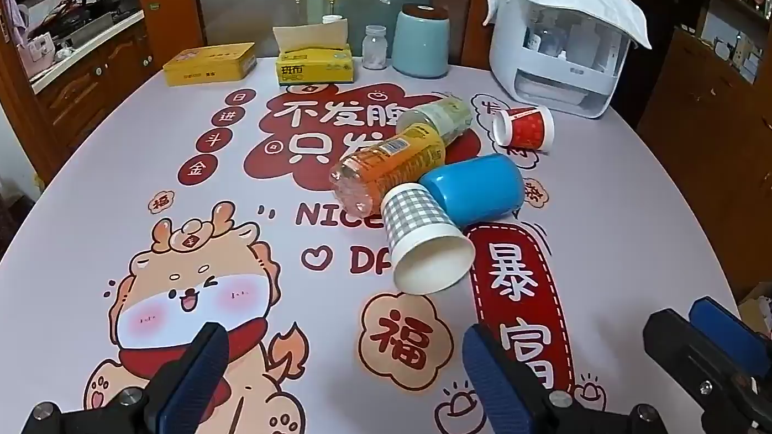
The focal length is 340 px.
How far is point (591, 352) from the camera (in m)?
0.251
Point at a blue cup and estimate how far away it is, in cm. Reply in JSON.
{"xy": [477, 190], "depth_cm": 31.3}
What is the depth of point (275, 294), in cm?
29.9
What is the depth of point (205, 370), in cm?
9.2
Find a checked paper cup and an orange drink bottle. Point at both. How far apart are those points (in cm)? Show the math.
Checked paper cup: at (424, 234), depth ≈ 25.6 cm
Orange drink bottle: at (388, 168), depth ≈ 32.3 cm
Offset in the image plane ≈ 6.8 cm
Depth offset = 32.3 - 25.6 = 6.7 cm
Straight-line distance = √(offset in the image plane² + depth offset²) = √(6.8² + 6.7²) = 9.5 cm
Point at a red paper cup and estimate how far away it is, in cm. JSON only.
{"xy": [524, 129], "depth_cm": 40.8}
